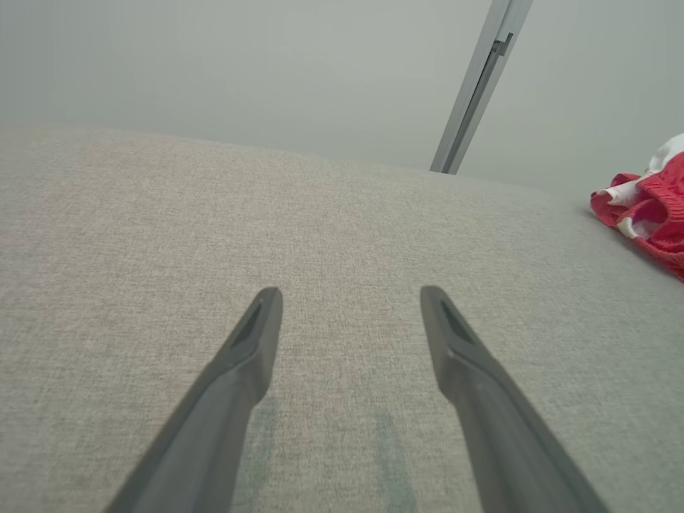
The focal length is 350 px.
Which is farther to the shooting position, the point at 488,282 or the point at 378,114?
the point at 378,114

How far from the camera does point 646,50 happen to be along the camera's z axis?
0.581 meters

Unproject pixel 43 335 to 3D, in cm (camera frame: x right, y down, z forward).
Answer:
(-11.9, 3.1, 13.9)

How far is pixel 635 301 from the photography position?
23.0 centimetres

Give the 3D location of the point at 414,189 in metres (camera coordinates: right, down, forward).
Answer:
(0.066, -0.061, 0.319)

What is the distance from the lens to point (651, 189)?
30.4 cm

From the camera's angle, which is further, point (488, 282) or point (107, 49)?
point (107, 49)

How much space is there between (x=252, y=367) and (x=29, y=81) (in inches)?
26.15

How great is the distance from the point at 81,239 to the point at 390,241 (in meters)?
0.175

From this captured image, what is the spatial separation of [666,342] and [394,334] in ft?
0.601

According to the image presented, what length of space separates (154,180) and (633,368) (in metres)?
0.321

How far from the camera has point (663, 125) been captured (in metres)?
0.665

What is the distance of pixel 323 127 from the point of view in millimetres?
598

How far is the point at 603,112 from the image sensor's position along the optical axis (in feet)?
2.112

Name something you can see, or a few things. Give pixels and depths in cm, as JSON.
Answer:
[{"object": "slanted metal rail", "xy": [473, 85], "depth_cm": 59.3}]

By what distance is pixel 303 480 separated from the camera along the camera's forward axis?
114mm

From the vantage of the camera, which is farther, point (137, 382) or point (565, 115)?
point (565, 115)

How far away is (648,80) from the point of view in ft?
2.008
